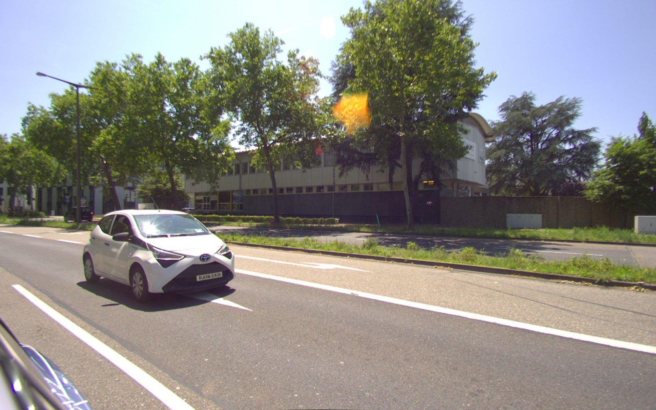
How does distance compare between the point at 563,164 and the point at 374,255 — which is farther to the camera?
the point at 563,164

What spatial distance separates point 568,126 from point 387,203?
3779cm

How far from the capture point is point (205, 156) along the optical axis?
32511 mm

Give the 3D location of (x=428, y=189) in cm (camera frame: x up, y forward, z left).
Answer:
(121, 2923, -909)

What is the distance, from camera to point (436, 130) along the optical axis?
17332 mm

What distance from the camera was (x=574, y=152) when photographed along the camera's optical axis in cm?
4938

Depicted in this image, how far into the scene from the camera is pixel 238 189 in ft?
145

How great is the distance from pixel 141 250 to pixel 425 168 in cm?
2106

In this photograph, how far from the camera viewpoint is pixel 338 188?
35018 millimetres

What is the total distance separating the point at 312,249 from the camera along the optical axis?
11.5 metres

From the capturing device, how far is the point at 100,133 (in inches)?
1503

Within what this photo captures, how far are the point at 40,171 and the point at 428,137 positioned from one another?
69.9 m

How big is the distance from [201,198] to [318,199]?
2273 centimetres

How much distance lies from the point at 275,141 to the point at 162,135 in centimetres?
1356

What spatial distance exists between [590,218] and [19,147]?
79280mm

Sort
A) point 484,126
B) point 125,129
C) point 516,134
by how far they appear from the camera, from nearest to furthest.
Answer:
point 125,129
point 484,126
point 516,134

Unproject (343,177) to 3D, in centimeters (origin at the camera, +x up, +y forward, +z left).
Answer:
(234, 3128, -186)

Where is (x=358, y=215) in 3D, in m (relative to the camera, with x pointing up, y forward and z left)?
(-1.11, 33.32, -3.50)

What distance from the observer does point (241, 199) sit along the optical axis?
45.3 meters

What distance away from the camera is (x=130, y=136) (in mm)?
27383

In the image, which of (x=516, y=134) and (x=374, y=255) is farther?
(x=516, y=134)

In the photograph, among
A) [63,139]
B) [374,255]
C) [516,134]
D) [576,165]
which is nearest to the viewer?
[374,255]

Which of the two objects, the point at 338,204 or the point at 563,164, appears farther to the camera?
the point at 563,164
